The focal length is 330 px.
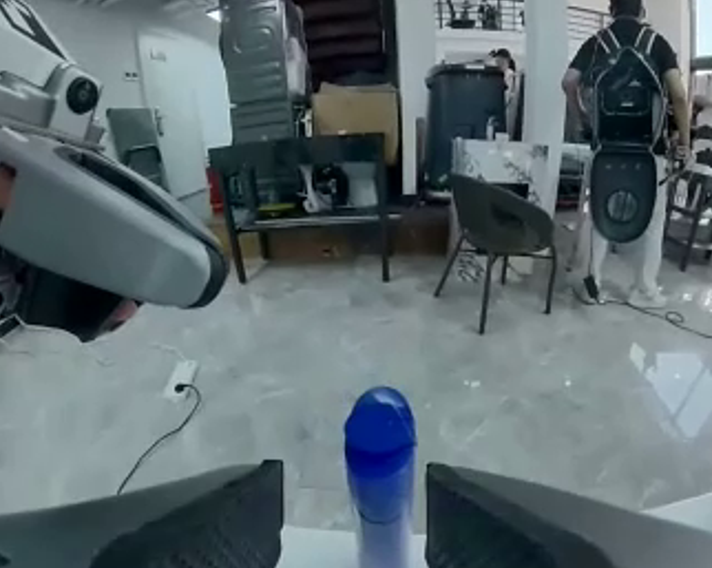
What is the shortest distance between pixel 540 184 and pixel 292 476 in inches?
72.68

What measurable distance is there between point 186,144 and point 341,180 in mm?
2644

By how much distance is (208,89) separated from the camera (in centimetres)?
422.9

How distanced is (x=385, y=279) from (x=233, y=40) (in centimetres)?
207.9

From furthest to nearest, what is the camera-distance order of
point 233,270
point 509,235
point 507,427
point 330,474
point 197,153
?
point 197,153 > point 233,270 > point 509,235 > point 507,427 > point 330,474

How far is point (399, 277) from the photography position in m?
2.123

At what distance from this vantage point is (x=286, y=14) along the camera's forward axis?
206.5 centimetres

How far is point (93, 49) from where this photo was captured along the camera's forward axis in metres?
2.319

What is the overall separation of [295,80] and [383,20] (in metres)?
1.301

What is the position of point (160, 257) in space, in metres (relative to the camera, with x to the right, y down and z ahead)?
(-0.070, -0.010, 0.110)

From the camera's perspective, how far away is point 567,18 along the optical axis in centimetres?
161.2

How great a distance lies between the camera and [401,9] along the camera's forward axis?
200.0 centimetres

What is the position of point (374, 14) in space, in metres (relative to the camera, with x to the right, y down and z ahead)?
(0.187, -2.643, 2.791)

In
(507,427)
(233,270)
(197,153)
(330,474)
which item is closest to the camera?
(330,474)

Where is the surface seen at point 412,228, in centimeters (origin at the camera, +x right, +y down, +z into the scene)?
(41.7, -41.1, 244.4)

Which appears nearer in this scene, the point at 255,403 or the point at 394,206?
the point at 255,403

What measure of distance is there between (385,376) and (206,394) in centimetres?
72.0

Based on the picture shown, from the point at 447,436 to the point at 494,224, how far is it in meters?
0.881

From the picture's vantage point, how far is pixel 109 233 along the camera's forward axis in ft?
0.328

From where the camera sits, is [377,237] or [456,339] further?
[377,237]

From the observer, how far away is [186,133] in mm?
3885

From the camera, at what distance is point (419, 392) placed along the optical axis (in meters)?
1.190

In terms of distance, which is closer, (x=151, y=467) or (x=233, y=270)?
(x=151, y=467)
